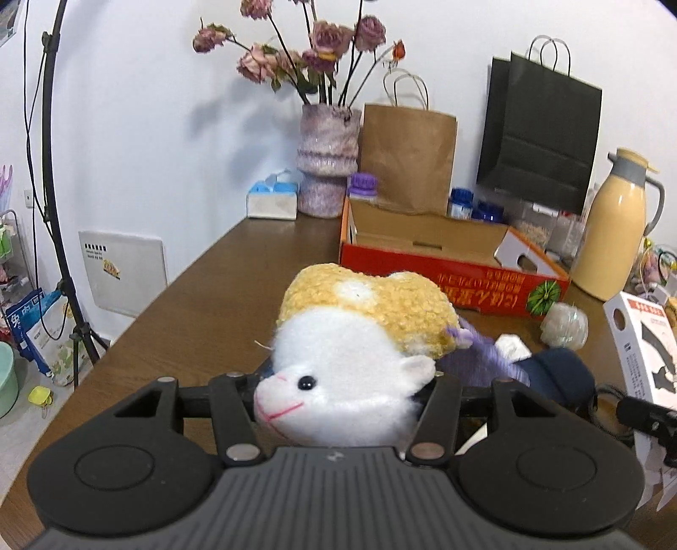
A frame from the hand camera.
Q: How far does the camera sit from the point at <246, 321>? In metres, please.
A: 0.319 m
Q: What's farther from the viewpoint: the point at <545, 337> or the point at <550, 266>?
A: the point at <550, 266>
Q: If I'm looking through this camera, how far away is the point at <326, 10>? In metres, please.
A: 0.523 m
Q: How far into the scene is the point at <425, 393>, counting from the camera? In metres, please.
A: 0.102 m
